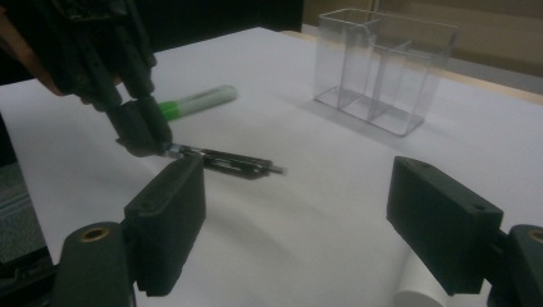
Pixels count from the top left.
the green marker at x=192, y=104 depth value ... 336 mm
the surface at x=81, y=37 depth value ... 169 mm
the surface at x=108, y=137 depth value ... 298 mm
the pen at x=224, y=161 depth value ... 186 mm
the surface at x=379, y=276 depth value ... 176 mm
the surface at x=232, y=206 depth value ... 222 mm
